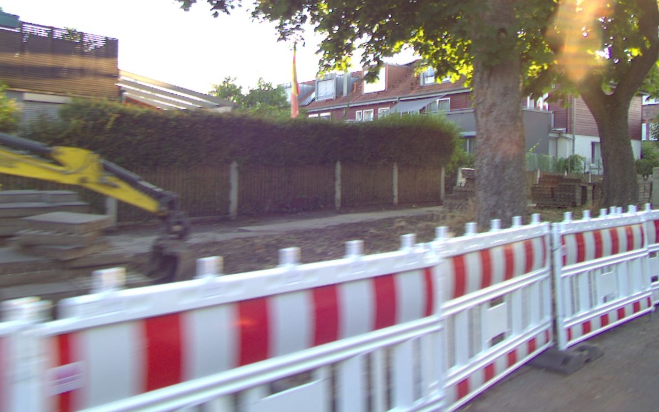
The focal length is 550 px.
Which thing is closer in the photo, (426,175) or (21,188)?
(21,188)

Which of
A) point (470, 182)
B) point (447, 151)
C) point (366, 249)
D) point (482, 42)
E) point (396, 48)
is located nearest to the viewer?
point (366, 249)

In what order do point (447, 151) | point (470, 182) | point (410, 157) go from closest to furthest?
point (470, 182) → point (410, 157) → point (447, 151)

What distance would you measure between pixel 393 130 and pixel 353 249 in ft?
26.0

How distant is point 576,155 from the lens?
25.1 meters

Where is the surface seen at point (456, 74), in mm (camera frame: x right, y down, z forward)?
(3408, -3416, 15192)

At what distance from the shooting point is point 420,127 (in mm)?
15774

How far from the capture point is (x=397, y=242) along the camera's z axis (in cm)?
822

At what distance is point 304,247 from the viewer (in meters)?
7.76

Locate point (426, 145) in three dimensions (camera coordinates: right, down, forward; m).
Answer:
(2.75, -1.67, 16.17)

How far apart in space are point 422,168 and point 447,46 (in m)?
3.38

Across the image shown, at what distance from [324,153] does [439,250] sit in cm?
590

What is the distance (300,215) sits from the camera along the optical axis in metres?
12.3

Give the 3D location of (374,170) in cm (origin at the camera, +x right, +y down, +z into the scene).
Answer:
(116, -91, 1465)

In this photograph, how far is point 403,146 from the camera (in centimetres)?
1534

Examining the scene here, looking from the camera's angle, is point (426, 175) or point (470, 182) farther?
point (426, 175)

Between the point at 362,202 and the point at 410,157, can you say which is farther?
the point at 410,157

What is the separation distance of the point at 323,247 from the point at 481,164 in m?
3.07

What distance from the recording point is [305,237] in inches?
337

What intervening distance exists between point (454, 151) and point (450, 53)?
314 centimetres

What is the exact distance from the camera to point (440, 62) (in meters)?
14.5

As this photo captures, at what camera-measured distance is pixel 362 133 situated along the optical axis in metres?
14.1

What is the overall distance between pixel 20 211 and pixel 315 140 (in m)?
8.76
